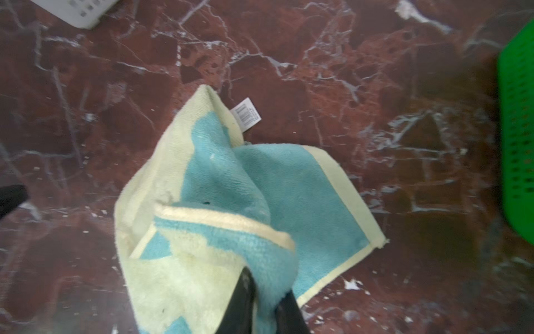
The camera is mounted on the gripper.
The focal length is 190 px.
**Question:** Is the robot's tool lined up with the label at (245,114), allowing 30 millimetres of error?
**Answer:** no

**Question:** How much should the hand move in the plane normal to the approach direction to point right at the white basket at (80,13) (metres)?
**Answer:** left by 0.213 metres / up by 0.142 metres

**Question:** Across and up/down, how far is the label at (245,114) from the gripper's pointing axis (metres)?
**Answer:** left by 0.013 metres / up by 0.043 metres

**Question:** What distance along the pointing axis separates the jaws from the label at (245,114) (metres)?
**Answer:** 0.153 metres

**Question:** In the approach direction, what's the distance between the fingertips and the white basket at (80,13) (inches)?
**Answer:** 8.8 inches

